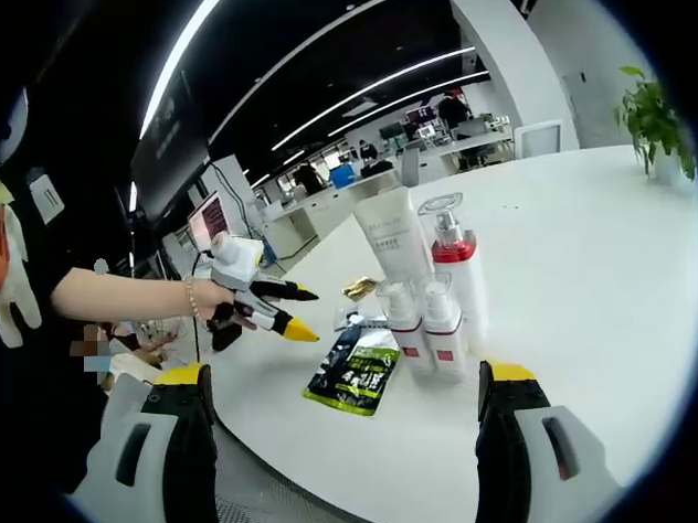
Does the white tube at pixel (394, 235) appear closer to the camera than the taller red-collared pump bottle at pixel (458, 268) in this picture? no
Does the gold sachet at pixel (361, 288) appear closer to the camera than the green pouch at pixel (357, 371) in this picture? no
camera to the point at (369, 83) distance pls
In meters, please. Roughly 3.816 m from the viewpoint.
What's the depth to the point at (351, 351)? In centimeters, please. 31.3 cm from the camera.
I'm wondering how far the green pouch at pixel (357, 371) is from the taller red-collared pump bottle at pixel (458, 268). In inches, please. That's roughly 7.2 in.
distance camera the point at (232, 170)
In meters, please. It's roughly 3.941 m from the lens.
